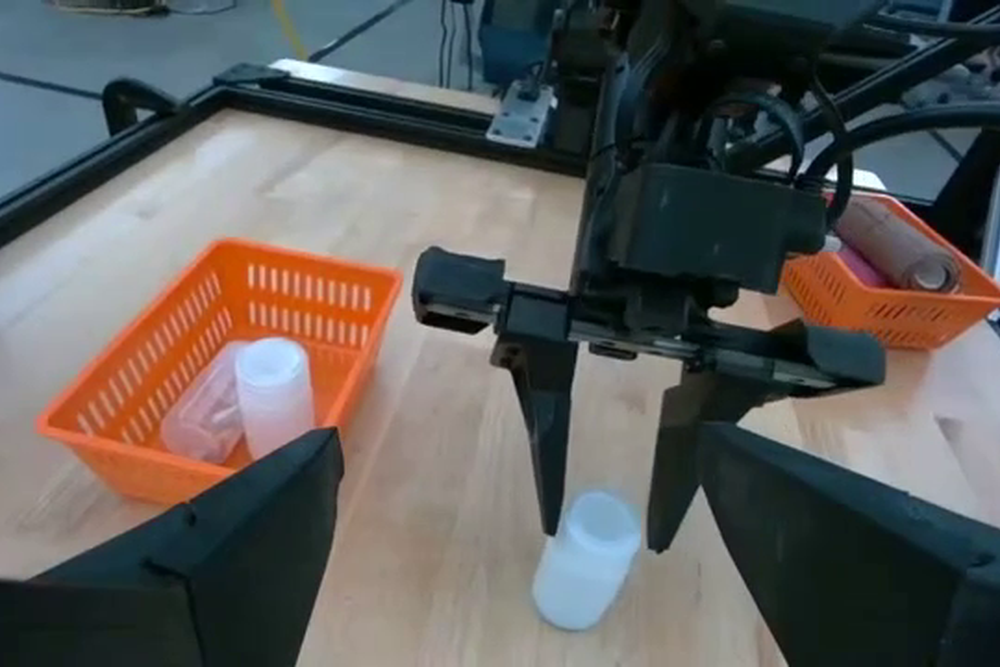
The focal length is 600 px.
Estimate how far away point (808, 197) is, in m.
0.175
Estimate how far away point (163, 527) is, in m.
0.068
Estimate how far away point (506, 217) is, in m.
0.521
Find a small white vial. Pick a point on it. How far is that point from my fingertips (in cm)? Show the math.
Where the fingertips would meet: at (523, 444), depth ~ 11.0 cm
Small white vial: at (584, 567), depth ~ 22.7 cm
Ahead = object depth - fingertip depth = 22.7 - 11.0 = 11.7 cm
Right of the fingertips ~ 3.4 cm
Down from the fingertips ~ 6.7 cm
Distance = sqrt(ahead**2 + right**2 + down**2) = sqrt(11.7**2 + 3.4**2 + 6.7**2) = 13.9 cm
